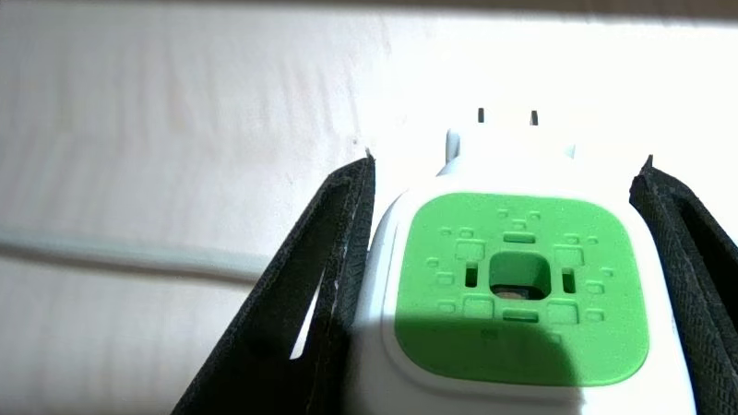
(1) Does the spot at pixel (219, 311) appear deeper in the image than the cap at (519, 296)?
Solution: Yes
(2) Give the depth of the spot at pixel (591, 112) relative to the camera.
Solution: Estimated at 33.1 centimetres.
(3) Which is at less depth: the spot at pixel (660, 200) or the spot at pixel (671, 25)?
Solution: The closer one is the spot at pixel (660, 200).
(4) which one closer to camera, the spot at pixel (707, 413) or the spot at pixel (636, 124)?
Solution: The spot at pixel (707, 413) is closer to the camera.
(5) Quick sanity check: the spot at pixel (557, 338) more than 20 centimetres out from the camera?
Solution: No
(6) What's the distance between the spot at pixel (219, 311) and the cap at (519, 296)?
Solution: Somewhere around 22.7 centimetres.
